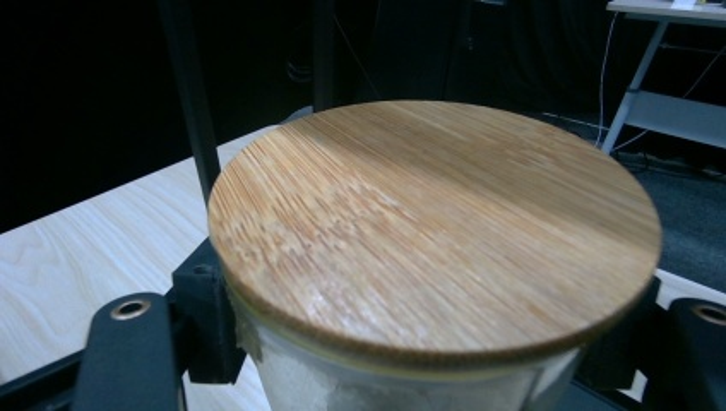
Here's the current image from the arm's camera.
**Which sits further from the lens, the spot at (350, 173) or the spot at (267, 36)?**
The spot at (267, 36).

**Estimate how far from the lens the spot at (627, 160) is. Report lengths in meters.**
1.81 meters.

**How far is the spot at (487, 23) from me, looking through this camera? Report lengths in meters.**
1.41 meters.

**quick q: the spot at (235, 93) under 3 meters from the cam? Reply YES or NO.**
YES.

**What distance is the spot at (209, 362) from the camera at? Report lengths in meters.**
0.08 meters.

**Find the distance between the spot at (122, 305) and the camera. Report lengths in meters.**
0.07 meters.

